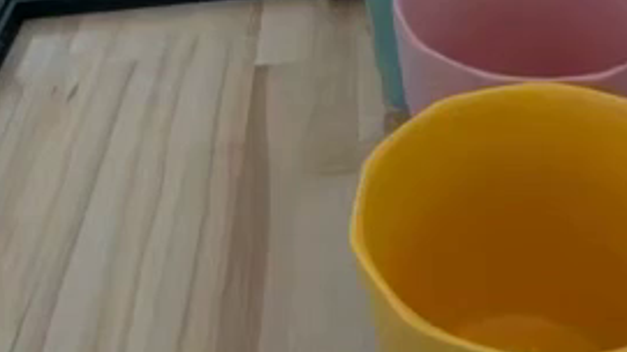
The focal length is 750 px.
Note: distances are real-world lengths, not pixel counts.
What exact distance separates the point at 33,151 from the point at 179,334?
259mm

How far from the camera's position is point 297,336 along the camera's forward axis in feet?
1.560

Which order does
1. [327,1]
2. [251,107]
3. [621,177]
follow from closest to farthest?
[621,177]
[251,107]
[327,1]

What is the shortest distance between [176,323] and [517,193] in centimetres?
33.5

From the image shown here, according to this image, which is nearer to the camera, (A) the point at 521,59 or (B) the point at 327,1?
(A) the point at 521,59

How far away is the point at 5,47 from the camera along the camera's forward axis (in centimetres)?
79.9

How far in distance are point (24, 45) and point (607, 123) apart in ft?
2.360

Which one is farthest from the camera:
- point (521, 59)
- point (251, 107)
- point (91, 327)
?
point (251, 107)

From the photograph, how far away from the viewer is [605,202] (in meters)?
0.201

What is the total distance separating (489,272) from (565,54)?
0.088 meters

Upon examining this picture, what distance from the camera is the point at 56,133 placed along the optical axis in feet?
2.220

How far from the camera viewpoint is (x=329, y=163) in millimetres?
594

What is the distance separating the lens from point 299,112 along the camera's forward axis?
64.8 cm

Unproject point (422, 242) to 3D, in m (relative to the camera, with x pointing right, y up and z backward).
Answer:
(0.031, -0.019, -0.210)

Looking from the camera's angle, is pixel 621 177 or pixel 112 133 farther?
pixel 112 133

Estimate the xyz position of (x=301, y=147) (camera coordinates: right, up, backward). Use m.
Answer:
(-0.008, 0.022, -0.614)

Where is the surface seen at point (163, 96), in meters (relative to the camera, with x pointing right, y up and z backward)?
(-0.132, 0.069, -0.695)

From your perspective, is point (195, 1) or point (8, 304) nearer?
point (8, 304)

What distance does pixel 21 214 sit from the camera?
60.3cm

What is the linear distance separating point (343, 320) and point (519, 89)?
0.308m

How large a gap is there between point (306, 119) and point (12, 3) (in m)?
0.389

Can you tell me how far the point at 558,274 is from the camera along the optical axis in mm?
226

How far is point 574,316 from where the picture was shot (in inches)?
9.05
